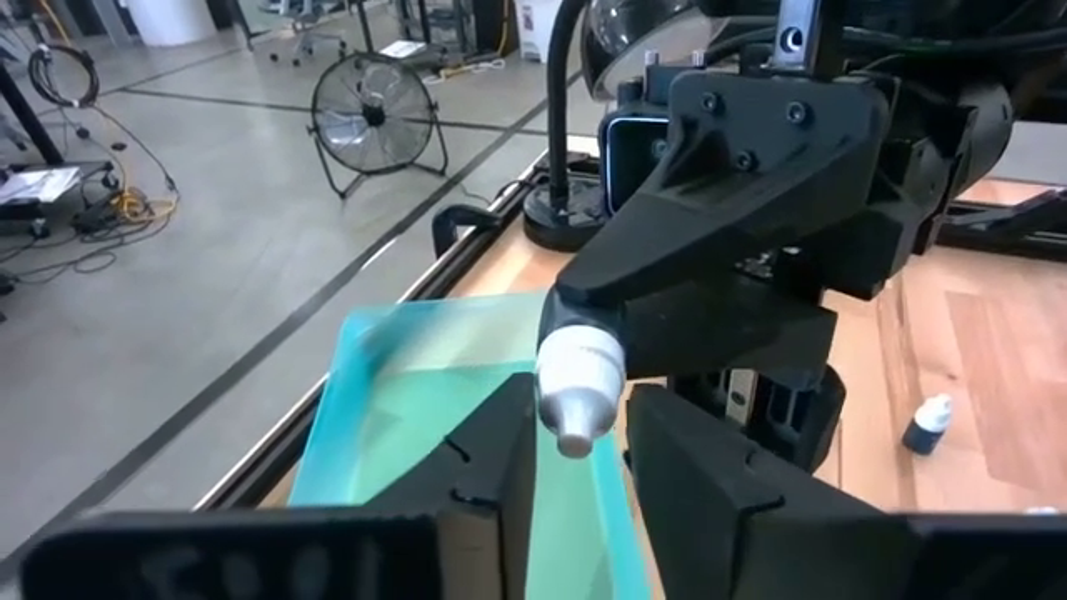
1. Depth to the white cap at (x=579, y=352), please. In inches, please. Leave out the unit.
4.0
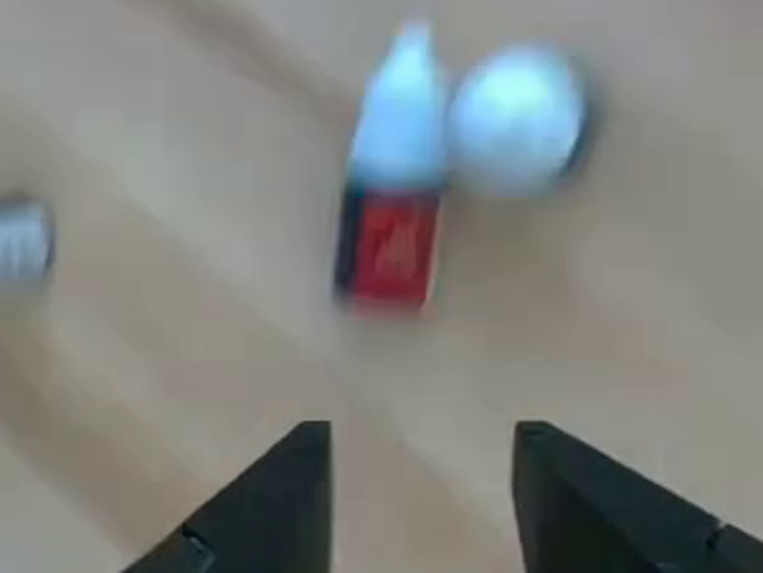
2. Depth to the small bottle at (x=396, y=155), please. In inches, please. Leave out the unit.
5.6
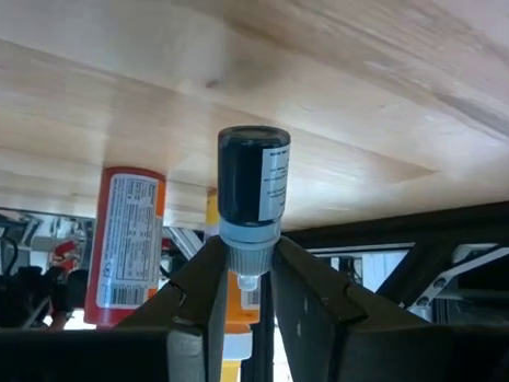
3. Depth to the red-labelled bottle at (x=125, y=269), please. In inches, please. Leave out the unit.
6.6
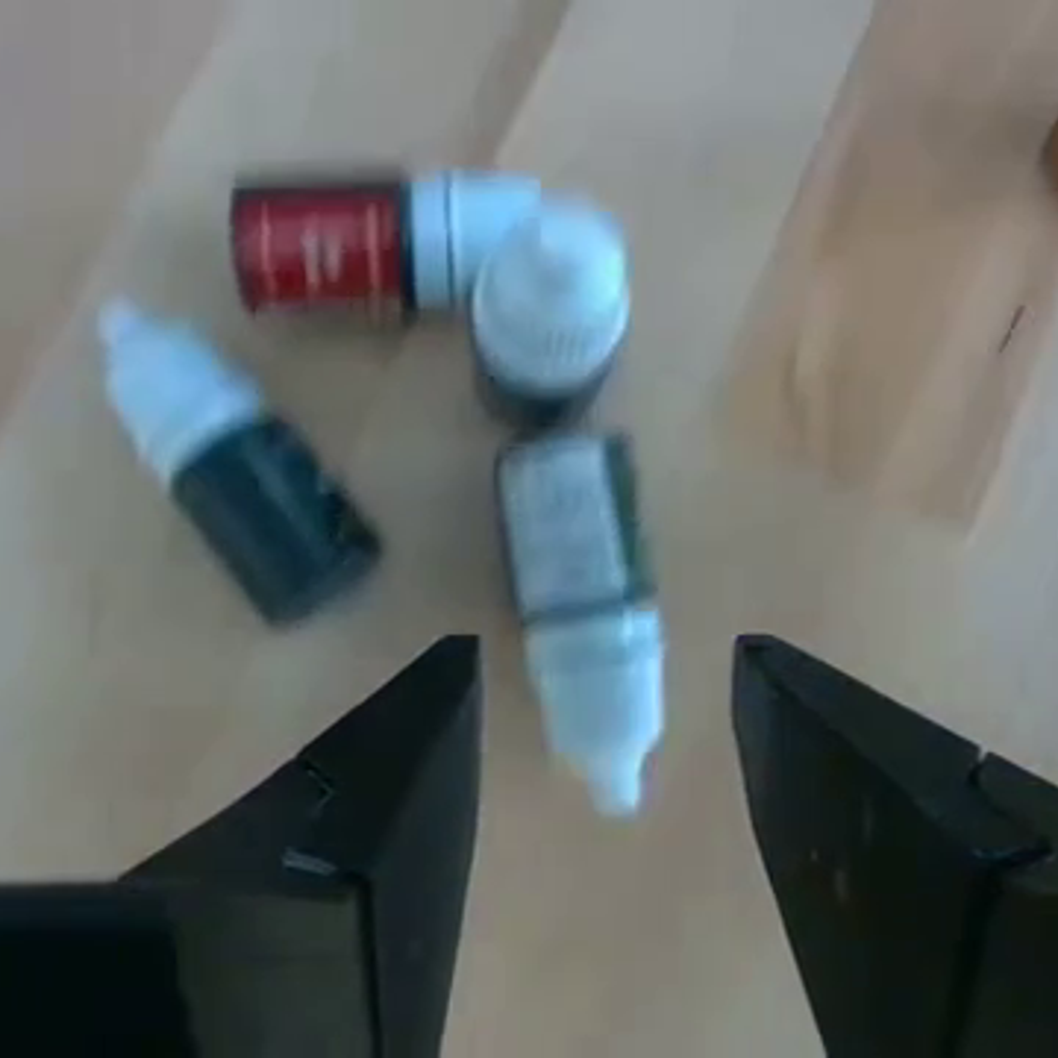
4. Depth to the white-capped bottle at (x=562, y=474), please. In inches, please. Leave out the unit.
4.6
